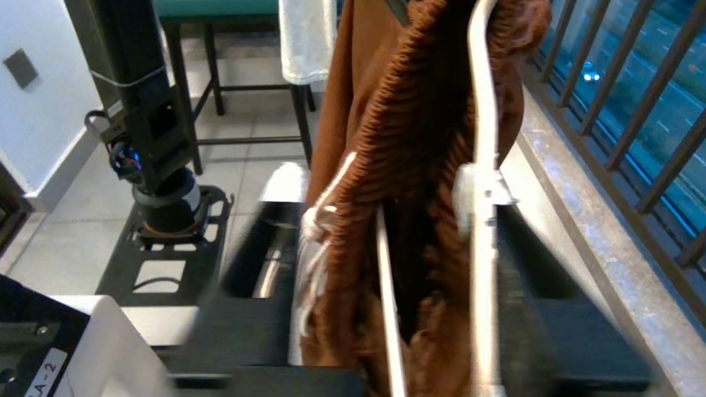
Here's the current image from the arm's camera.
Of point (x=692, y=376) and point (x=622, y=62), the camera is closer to point (x=692, y=376).
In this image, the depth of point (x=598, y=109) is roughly 96.2 centimeters.
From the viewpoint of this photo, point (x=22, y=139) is 111.4 centimeters away.
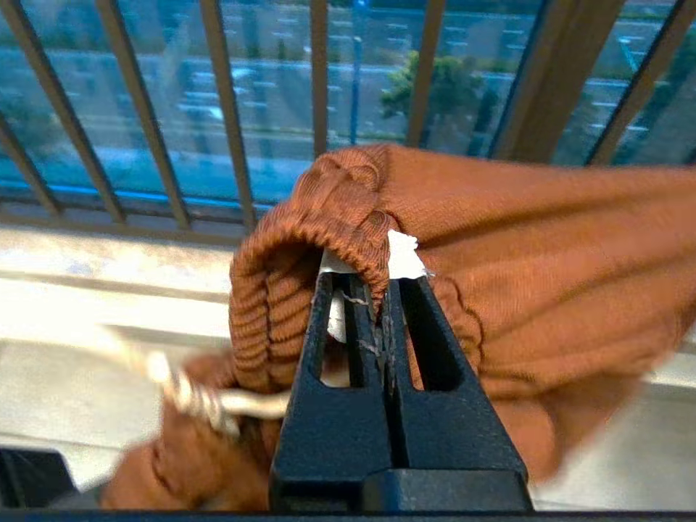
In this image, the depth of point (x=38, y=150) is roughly 81.6 centimeters.
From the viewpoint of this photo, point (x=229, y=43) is 60.4 centimeters away.
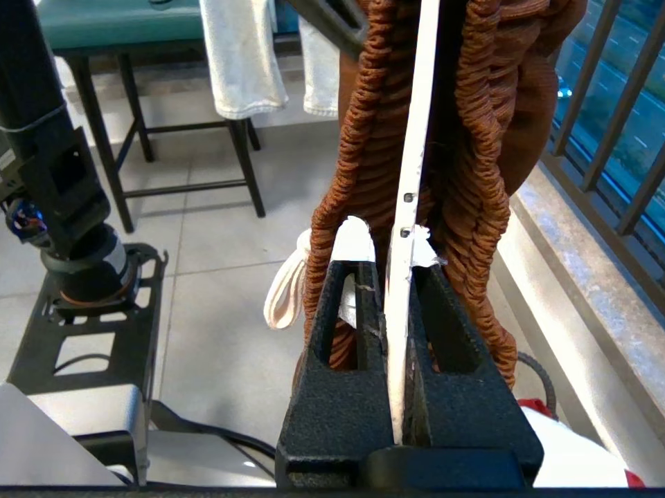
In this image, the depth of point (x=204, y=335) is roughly 109.9 centimeters.
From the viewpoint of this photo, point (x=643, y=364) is 67.3 centimeters away.
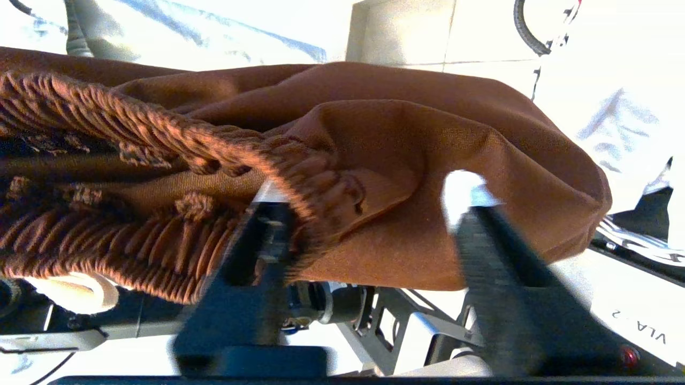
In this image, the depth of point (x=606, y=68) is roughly 39.8 centimeters.
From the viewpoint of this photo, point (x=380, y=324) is 61.8 centimeters away.
